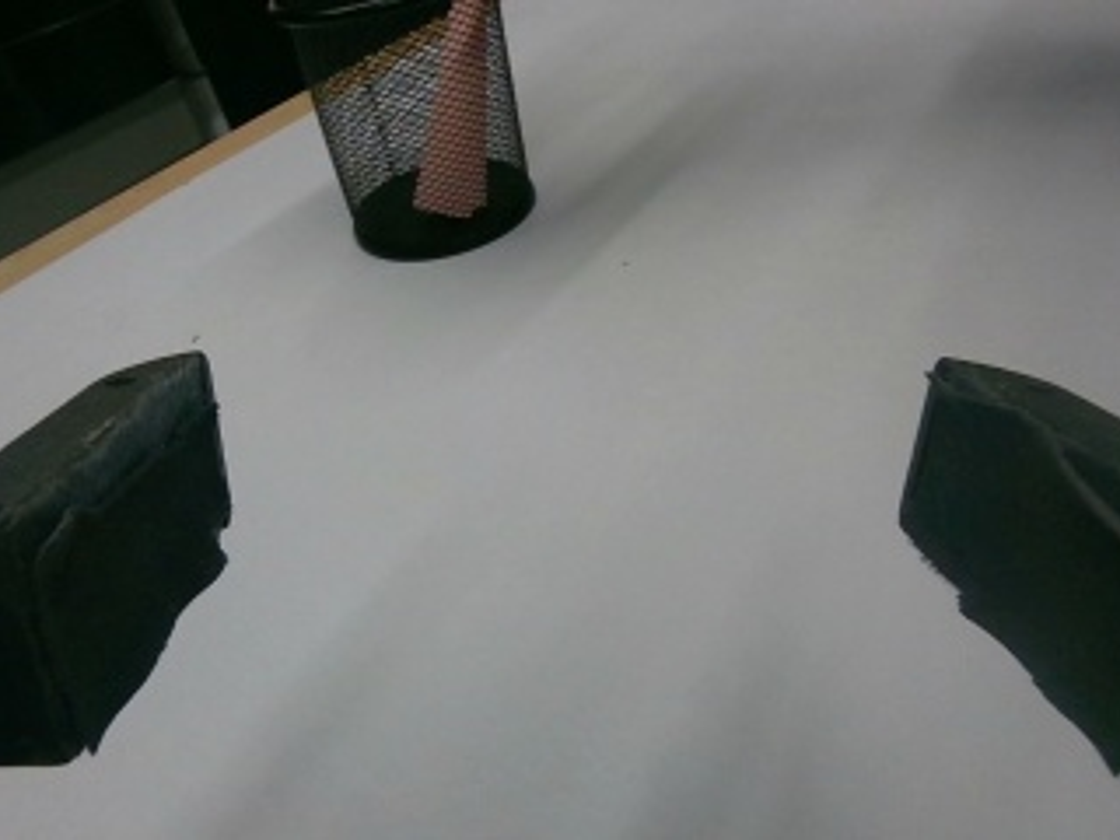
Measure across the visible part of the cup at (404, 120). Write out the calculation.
Real size ≈ 7.5 cm
Edge pixels: (322, 135), (511, 101)
Apparent size = √((511 − 322)² + (135 − 101)²) = 192 px
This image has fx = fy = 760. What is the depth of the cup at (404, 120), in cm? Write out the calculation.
Distance from the camera = focal length × real size / apparent size = 760 × 7.5 / 192 = 29.7 cm
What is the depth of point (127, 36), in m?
1.638
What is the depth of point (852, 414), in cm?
20.5
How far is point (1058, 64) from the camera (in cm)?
34.9
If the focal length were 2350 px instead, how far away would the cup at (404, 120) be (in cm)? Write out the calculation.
Distance from the camera = focal length × real size / apparent size = 2350 × 7.5 / 192 = 91.8 cm
